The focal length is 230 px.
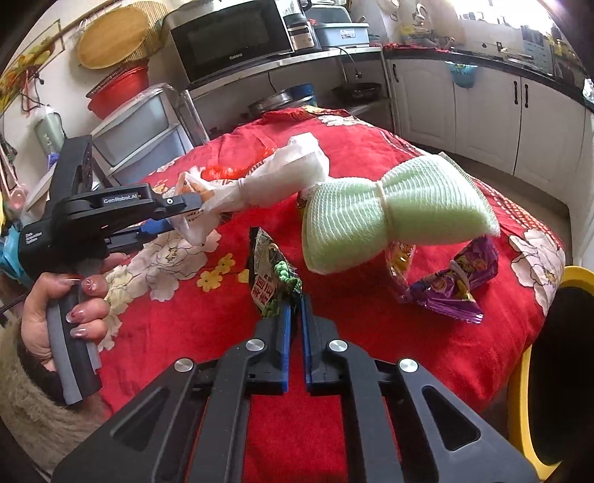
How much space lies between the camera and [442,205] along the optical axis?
104mm

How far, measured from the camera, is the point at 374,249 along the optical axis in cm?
12.8

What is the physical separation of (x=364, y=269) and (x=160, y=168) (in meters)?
0.710

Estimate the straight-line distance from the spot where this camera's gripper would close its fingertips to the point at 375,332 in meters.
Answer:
0.056

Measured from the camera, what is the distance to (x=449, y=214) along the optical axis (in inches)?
4.02

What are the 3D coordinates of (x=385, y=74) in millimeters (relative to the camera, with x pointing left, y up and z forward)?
(-556, 1052, 1038)

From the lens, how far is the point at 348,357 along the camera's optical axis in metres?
0.069

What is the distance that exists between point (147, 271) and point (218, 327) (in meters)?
0.161

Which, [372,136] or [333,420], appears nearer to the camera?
[333,420]

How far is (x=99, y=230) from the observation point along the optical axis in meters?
0.134

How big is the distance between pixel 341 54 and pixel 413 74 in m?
0.480

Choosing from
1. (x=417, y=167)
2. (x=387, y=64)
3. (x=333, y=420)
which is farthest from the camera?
(x=387, y=64)

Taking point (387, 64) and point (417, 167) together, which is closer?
point (417, 167)

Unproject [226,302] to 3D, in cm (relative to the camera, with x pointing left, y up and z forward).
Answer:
(6.0, -5.1, 18.9)

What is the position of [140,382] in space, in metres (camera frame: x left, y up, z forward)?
(0.141, -0.126, 0.143)

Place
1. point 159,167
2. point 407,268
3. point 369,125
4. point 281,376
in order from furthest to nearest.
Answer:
point 159,167, point 369,125, point 407,268, point 281,376

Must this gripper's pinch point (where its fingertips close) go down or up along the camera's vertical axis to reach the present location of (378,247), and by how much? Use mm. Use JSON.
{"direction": "up", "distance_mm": 35}

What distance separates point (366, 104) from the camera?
3.573 feet

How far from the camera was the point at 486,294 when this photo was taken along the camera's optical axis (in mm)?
119

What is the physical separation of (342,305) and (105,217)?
0.180 m

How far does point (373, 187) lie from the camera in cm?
13.7

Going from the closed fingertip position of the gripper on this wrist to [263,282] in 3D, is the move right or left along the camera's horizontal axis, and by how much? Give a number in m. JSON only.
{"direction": "left", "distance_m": 0.021}

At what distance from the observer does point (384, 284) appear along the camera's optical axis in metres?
0.156

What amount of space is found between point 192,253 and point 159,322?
94mm

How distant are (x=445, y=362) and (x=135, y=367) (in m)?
0.255

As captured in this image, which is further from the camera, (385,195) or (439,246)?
(439,246)

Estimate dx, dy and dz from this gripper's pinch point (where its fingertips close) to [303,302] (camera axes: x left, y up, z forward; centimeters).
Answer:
(-0.3, 0.8, -2.1)
